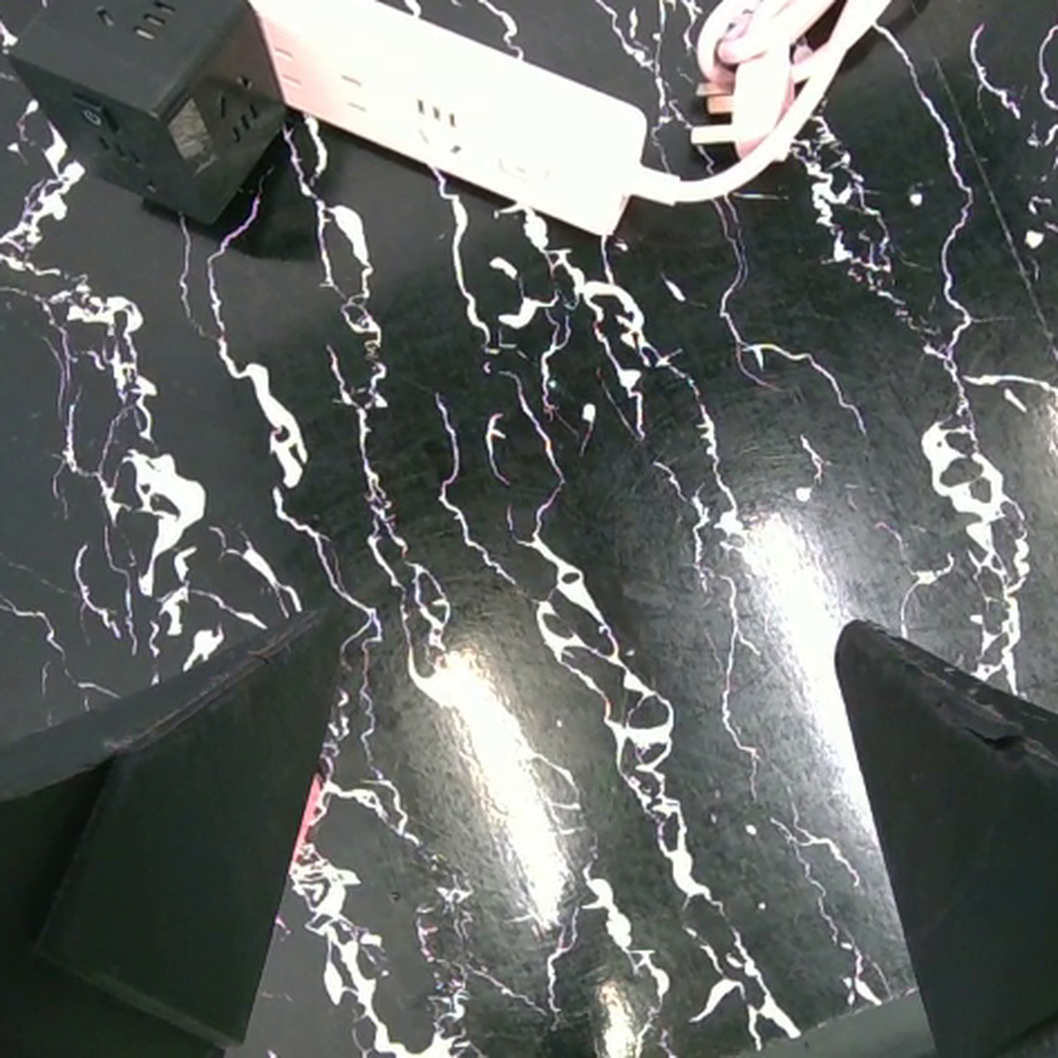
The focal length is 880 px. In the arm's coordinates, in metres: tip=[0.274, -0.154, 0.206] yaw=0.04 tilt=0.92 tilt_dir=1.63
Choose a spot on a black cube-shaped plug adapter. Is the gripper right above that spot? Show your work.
Black cube-shaped plug adapter: pixel (153, 74)
Going straight down, the gripper lands at: (607, 606)
Gap right in the picture ≈ -0.152 m
Gap up in the picture ≈ 0.176 m
Picture right, in the arm's axes = (cos(yaw), sin(yaw)) = (cos(0.04), sin(0.04)) = (0.999, 0.040)
Picture up, in the arm's axes = (-sin(yaw), cos(yaw)) = (-0.040, 0.999)
Move = gap right · picture right + gap up · picture up = -0.152 · (0.999, 0.040) + 0.176 · (-0.040, 0.999) = (-0.159, 0.170) m
Goal = tip + move = (0.274, -0.154) + (-0.159, 0.170) = (0.115, 0.016) m
Distance to move = √((-0.159)² + 0.170²) = 0.233 m
Lined up (within 0.02 m)? 0.233 ≥ 0.02, so no
